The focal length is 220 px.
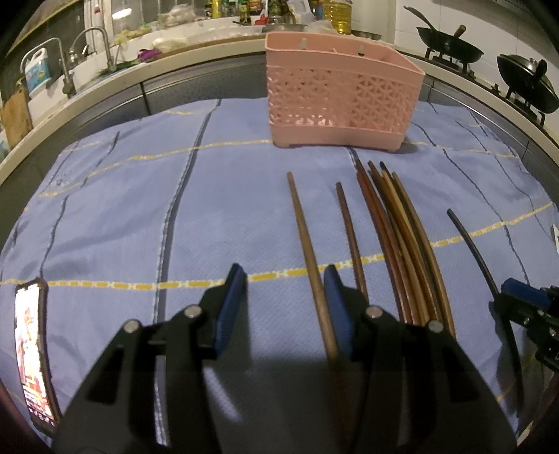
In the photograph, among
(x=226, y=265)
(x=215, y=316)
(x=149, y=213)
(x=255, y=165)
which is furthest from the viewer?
(x=255, y=165)

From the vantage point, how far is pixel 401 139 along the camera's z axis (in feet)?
0.676

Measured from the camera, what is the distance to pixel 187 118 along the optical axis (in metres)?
0.274

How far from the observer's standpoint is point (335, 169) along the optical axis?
0.192m

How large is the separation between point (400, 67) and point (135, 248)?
27.4 centimetres

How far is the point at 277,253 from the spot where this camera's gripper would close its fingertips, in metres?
0.015

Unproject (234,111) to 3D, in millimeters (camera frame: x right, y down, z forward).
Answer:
(-72, -161, 285)

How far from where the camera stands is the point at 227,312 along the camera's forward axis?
84 mm

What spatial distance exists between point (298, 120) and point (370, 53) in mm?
155

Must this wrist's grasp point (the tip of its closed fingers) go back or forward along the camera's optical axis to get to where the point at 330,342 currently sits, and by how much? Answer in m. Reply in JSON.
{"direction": "back", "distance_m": 0.031}

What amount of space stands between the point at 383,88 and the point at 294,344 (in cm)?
22.2

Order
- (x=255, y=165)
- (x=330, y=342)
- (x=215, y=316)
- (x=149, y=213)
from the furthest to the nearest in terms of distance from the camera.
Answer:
(x=255, y=165), (x=149, y=213), (x=330, y=342), (x=215, y=316)

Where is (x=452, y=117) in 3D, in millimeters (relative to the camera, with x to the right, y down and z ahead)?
(399, -242, 344)

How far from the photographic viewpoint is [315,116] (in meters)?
0.190

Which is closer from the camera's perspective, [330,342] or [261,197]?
[330,342]

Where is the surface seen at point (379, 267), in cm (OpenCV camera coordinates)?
(6.4, 3.1, 13.0)

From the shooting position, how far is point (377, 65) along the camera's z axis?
14.4cm

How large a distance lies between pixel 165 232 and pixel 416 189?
22.2cm

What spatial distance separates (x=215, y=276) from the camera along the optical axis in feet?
0.404

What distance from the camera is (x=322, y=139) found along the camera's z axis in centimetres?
20.9

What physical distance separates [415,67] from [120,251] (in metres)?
0.330

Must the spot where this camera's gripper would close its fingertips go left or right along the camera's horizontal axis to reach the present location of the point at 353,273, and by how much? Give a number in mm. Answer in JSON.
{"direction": "right", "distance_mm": 44}

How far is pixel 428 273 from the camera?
12.0 cm

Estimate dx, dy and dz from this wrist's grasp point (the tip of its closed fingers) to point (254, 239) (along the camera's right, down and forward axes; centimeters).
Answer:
(-1.8, -2.2, 1.0)

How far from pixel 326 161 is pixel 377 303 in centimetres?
13.6

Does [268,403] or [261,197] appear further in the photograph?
[261,197]

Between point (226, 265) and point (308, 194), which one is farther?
point (308, 194)
